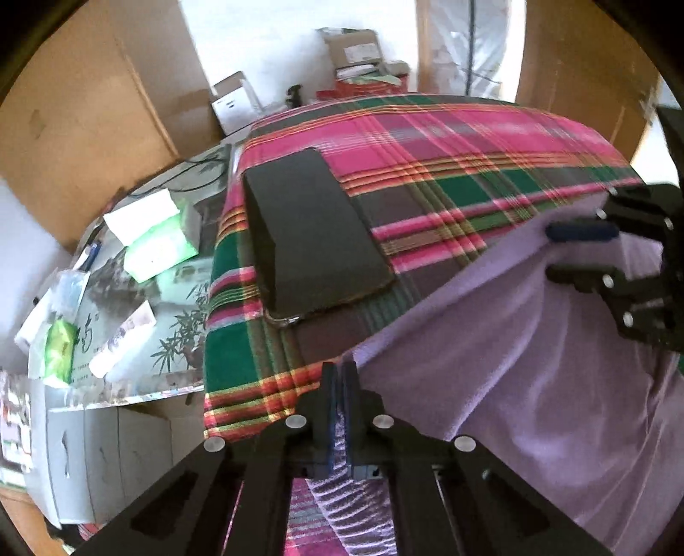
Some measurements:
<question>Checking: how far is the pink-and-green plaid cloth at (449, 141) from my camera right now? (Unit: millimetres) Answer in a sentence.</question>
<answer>In this image, the depth of the pink-and-green plaid cloth at (449, 141) is roughly 231 millimetres.</answer>
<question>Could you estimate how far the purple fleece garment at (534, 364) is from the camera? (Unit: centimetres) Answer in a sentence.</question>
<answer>The purple fleece garment at (534, 364) sits 11.8 centimetres from the camera.</answer>
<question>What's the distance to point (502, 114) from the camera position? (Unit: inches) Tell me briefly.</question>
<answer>The camera sees point (502, 114) at a depth of 10.7 inches.</answer>
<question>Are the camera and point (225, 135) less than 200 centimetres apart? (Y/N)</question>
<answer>Y</answer>
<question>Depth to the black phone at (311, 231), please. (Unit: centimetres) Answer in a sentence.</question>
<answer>The black phone at (311, 231) appears at a camera distance of 17.4 centimetres.</answer>
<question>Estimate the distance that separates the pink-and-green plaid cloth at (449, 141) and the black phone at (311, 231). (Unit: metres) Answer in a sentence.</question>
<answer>Measured in 3D, the distance from the pink-and-green plaid cloth at (449, 141) to the black phone at (311, 231) is 0.197 metres.</answer>
